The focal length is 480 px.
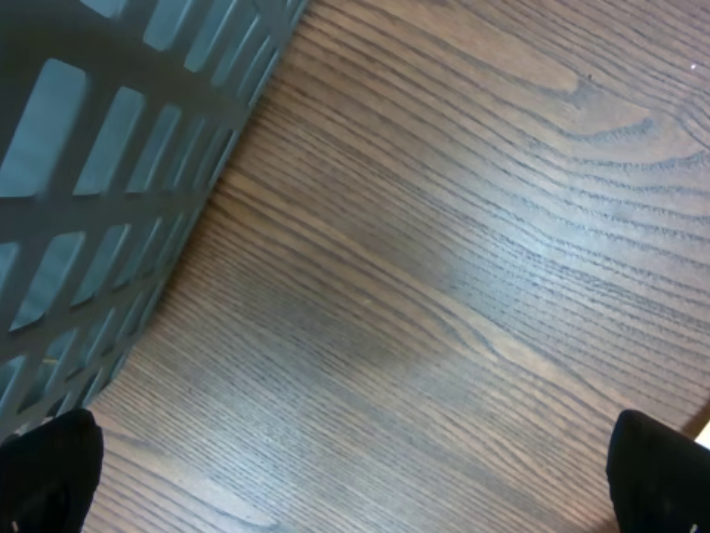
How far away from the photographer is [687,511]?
6.8cm

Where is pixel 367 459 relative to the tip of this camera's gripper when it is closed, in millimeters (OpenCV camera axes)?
(9, 72, 168)

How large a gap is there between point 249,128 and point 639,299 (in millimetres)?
215

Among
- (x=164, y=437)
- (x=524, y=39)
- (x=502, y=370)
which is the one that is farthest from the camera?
(x=164, y=437)

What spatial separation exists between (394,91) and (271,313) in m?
0.130

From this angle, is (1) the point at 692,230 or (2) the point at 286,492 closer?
(1) the point at 692,230

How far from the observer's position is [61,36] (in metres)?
0.078

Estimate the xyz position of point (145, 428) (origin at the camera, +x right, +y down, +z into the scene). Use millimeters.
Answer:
(-120, 93, 273)

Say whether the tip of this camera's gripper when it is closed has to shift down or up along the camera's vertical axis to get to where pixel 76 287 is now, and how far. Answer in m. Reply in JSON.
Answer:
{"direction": "up", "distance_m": 0.028}

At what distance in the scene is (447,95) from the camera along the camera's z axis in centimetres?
23.5

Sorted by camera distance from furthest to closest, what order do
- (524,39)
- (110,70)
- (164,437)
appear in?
(164,437), (524,39), (110,70)

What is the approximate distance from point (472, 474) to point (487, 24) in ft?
0.754

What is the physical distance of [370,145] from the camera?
0.791 feet

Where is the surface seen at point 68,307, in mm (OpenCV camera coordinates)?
(-83, 12, 137)

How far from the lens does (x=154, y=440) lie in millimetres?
273

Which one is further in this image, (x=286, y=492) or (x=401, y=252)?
(x=286, y=492)

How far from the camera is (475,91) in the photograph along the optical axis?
0.768ft

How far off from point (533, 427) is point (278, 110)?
0.210m

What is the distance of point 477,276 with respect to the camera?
9.64 inches

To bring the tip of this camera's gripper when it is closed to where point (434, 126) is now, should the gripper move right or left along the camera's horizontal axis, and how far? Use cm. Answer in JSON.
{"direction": "right", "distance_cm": 4.1}

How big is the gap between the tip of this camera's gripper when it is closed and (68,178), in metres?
0.080

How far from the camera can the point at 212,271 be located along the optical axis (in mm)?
257

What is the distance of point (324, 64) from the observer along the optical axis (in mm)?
238

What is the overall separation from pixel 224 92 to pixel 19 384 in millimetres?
115

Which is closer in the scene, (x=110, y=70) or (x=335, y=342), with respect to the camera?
(x=110, y=70)

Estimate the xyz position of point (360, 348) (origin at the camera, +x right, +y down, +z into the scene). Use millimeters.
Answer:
(3, 44, 255)

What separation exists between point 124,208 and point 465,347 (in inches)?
6.96
